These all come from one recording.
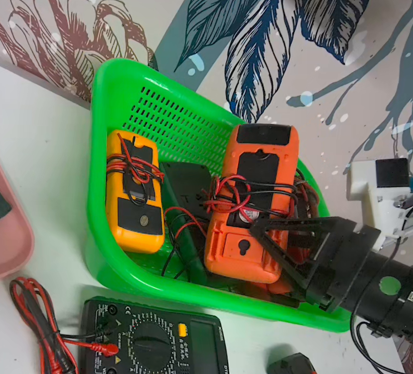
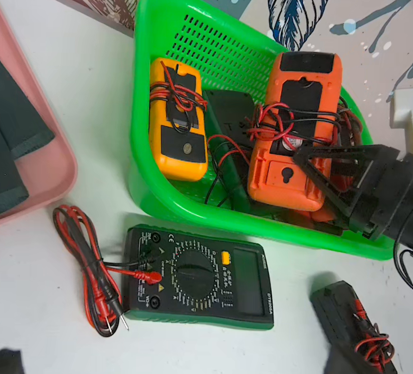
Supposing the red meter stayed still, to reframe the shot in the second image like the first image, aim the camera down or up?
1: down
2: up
2

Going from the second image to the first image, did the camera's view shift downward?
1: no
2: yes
1

